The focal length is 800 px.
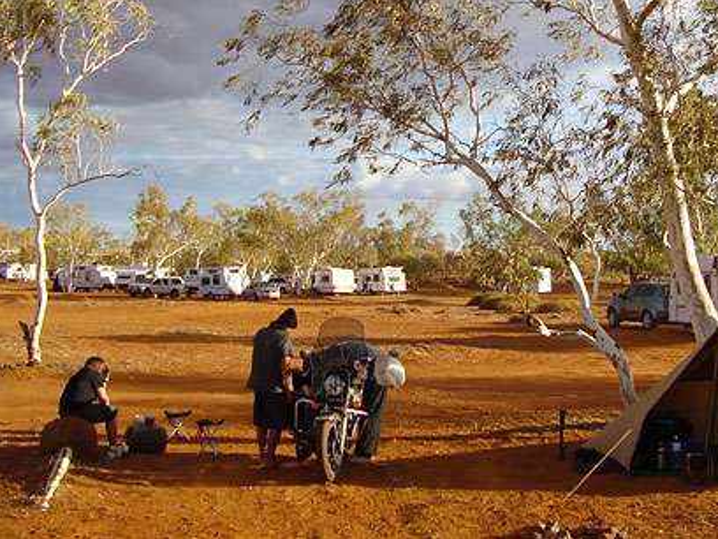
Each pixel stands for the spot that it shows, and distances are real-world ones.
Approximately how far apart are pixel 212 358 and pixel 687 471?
14.8 m

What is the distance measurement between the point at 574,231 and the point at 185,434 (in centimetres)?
538

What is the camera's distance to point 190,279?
196 feet

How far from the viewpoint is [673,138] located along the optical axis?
8726mm

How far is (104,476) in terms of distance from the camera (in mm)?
7924

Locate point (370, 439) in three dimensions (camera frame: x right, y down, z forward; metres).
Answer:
(0.12, 1.76, 8.27)

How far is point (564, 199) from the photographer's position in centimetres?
960

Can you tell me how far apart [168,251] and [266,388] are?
64820 mm

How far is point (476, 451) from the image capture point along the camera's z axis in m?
9.09

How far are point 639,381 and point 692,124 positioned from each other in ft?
27.2

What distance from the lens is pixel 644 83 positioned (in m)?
8.78

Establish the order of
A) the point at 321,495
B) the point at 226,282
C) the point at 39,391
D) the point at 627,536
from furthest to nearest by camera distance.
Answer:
the point at 226,282
the point at 39,391
the point at 321,495
the point at 627,536

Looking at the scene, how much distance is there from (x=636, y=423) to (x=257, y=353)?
3823 millimetres

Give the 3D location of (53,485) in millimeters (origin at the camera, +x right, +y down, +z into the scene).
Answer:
(-2706, 1914, 7182)

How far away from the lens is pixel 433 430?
10.3 m

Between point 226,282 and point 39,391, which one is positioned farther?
point 226,282

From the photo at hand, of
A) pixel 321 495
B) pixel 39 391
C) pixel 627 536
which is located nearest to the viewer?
pixel 627 536

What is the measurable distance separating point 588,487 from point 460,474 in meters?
1.30

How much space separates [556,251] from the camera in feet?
30.9

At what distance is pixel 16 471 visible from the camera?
8.03m

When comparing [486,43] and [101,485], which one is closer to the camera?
[101,485]

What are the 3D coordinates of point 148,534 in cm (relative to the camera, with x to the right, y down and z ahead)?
(-165, 208, 632)
